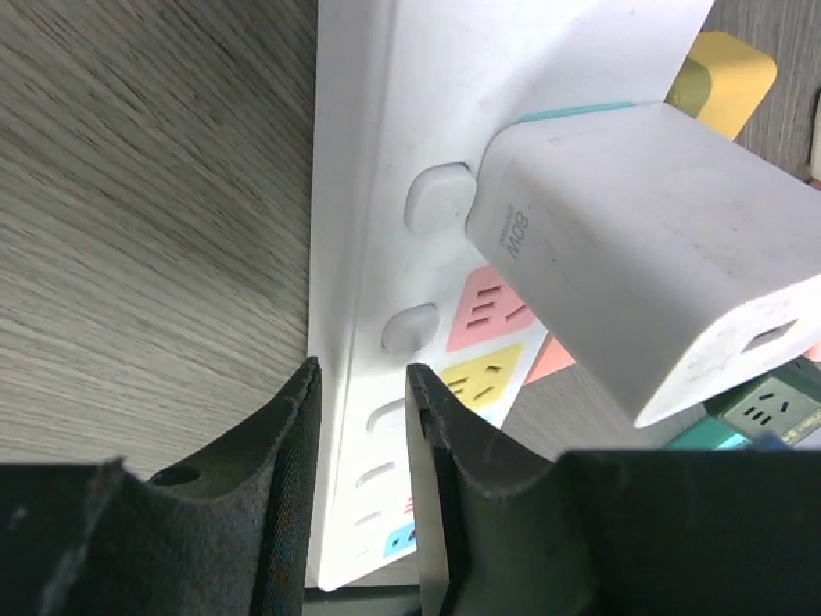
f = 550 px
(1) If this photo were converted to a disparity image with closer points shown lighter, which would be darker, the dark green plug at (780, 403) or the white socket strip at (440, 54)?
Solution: the dark green plug
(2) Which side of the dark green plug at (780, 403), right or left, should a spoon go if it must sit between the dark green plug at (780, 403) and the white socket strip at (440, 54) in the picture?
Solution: left
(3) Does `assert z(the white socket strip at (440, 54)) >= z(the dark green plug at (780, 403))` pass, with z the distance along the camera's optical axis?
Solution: no
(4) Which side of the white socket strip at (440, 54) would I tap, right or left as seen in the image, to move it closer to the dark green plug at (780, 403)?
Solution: left
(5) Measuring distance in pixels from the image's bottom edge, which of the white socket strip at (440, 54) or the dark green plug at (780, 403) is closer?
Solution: the dark green plug
